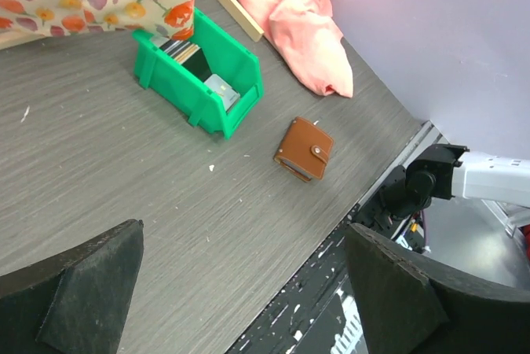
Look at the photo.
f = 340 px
Question: To protect a centred gripper from the green plastic bin located at (163, 76), on which side should a bumper pad go, left or right?
Answer: left

Question: If an object at the centre and the green plastic bin located at (163, 76) were listed from right to left, would the green plastic bin located at (163, 76) be listed before or after the centre object?
Answer: after

